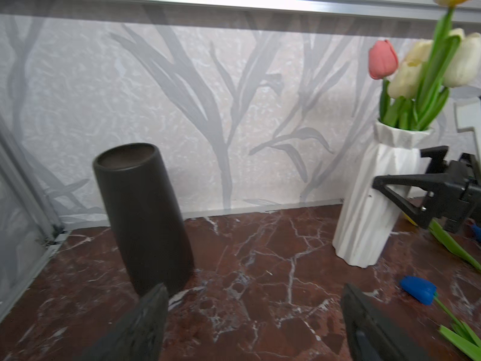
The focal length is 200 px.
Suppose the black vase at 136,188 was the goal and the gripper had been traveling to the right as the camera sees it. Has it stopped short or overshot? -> Overshot.
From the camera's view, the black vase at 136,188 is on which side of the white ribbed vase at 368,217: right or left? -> Left.
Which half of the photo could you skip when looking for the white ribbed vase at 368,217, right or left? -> Left.
